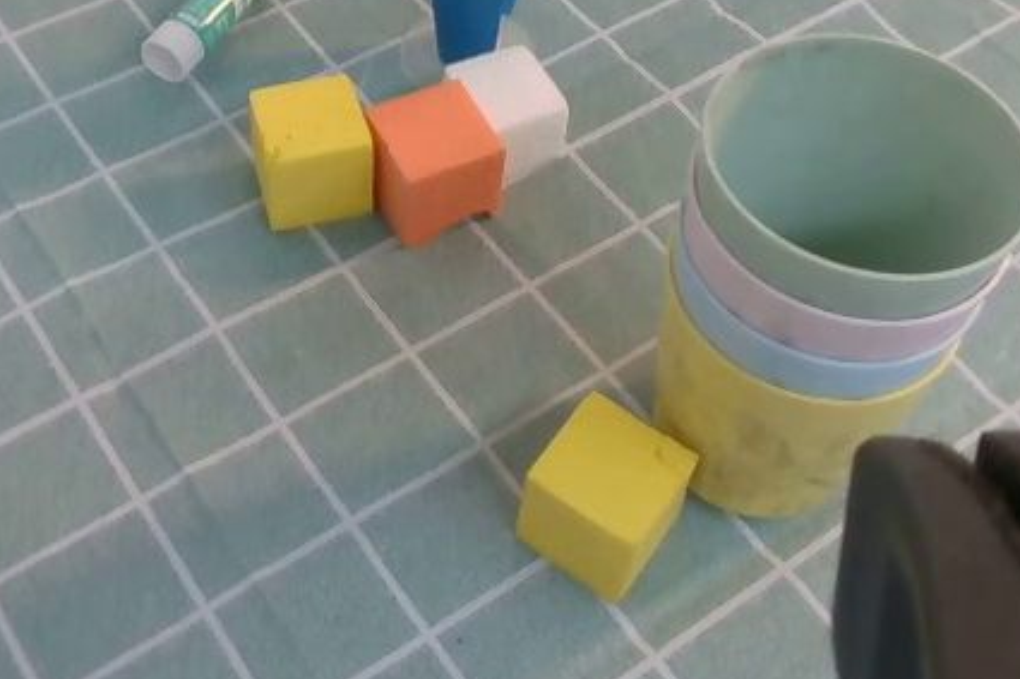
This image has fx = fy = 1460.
The orange cube located at (440, 159) has a width of 4 cm.
